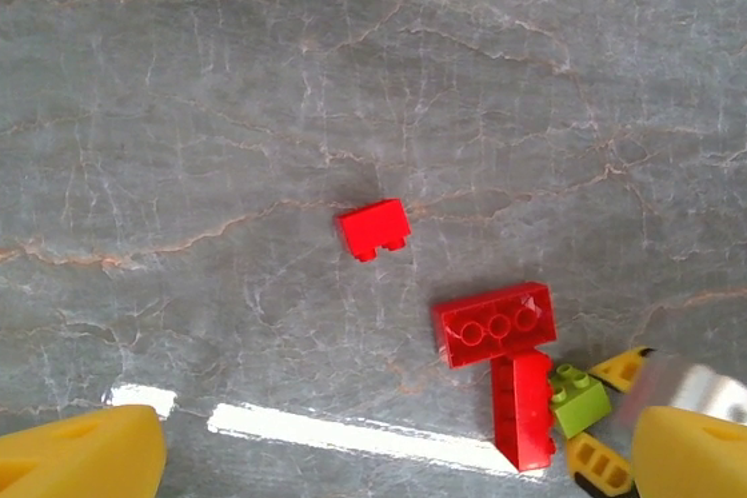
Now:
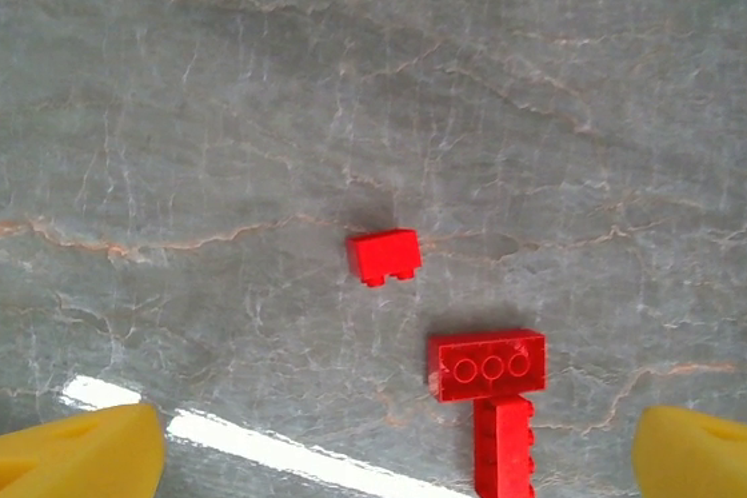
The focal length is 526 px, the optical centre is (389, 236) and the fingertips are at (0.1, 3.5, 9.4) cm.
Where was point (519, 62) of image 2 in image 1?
[486, 10]
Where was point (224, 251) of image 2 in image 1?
[215, 247]
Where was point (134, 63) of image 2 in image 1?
[94, 73]
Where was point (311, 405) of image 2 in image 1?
[324, 385]
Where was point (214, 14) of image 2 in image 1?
[166, 10]
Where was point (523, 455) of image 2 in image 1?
[542, 408]
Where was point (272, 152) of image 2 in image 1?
[247, 142]
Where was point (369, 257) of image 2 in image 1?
[357, 233]
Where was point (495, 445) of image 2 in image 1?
[513, 400]
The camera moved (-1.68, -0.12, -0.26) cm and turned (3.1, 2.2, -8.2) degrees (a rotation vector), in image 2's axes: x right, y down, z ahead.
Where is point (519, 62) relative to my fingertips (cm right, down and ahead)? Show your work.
Match in image 1: (486, 10)
Lens distortion: small
Corrected for the turn = (486, 10) rotated by (-3.1, -2.2, 8.2) degrees = (492, 59)
Shift in x = 492 − 519 = -27 px
Pixels from centre = 492 − 389 = 103 px
Depth = (focal length × move right − pixels from centre × move ahead) / shift = (526 × (-1.68) − 103 × (-0.26)) / (-27) = (-883.68 − (-26.78)) / (-27) = -856.9 / (-27) = 31.7 cm
Right of the camera = (x − centre x) × depth / focal length = (519 − 389) × 31.7 / 526 = 7.8 cm
Down from the camera = (y − centre y) × depth / focal length = (62 − 236) × 31.7 / 526 = -10.5 cm
Offset = (right, down, depth) − fingertips = (7.8, -10.5, 31.7) − (0.1, 3.5, 9.4) = (7.7, -14.0, 22.3) cm
Between the fingers? no
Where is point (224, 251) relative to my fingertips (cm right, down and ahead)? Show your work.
Match in image 1: (215, 247)
Lens distortion: small
Corrected for the turn = (215, 247) rotated by (-3.1, -2.2, 8.2) degrees = (190, 249)
Shift in x = 190 − 224 = -34 px
Pixels from centre = 190 − 389 = -199 px
Depth = (focal length × move right − pixels from centre × move ahead) / shift = (526 × (-1.68) − (-199) × (-0.26)) / (-34) = (-883.68 − 51.74) / (-34) = -935.42 / (-34) = 27.5 cm
Right of the camera = (x − centre x) × depth / focal length = (224 − 389) × 27.5 / 526 = -8.6 cm
Down from the camera = (y − centre y) × depth / focal length = (251 − 236) × 27.5 / 526 = 0.8 cm
Offset = (right, down, depth) − fingertips = (-8.6, 0.8, 27.5) − (0.1, 3.5, 9.4) = (-8.7, -2.7, 18.1) cm
Between the fingers? no
